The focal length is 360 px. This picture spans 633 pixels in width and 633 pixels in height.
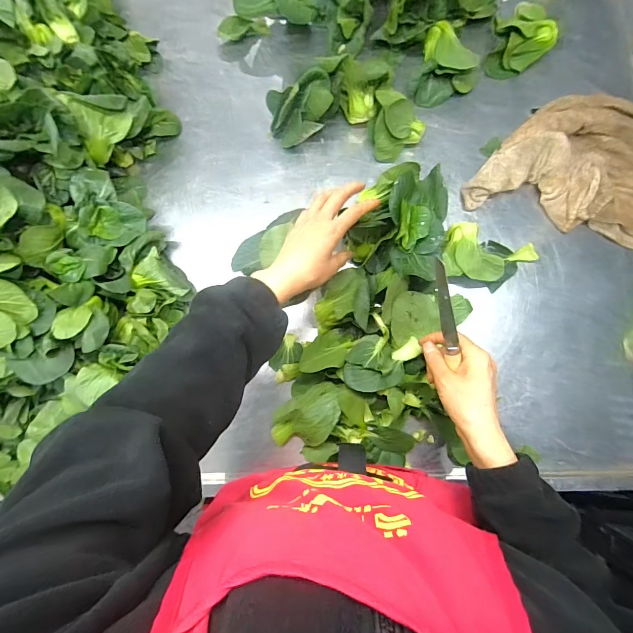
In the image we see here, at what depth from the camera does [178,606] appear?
7.69 inches

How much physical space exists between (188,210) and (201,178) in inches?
2.39

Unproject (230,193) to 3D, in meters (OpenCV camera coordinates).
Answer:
(-0.146, -0.210, 0.618)

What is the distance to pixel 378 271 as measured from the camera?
0.539 meters

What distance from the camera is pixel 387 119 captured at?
558mm

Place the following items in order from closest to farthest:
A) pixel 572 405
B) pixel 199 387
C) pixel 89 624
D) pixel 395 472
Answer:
pixel 89 624 → pixel 199 387 → pixel 395 472 → pixel 572 405

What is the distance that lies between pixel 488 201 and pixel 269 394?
46.5 cm

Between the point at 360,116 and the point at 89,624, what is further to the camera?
the point at 360,116

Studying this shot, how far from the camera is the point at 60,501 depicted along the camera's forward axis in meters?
0.219

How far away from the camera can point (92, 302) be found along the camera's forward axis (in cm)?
50.1

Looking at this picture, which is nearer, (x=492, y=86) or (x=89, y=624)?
(x=89, y=624)

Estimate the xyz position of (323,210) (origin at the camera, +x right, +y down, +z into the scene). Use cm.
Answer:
(0.8, -13.7, 46.7)

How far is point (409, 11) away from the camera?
577mm

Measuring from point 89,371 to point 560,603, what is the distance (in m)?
0.522

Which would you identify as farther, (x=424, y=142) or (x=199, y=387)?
(x=424, y=142)

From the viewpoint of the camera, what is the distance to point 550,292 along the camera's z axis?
0.559 metres

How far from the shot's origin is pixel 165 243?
1.953 ft

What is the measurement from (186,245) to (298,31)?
0.446 m

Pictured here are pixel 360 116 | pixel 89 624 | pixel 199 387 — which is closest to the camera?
pixel 89 624

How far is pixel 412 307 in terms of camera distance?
533 mm

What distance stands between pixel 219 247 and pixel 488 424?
1.539 ft

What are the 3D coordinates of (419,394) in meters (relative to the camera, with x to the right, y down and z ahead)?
(0.147, 0.111, 0.516)

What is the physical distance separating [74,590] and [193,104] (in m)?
0.700
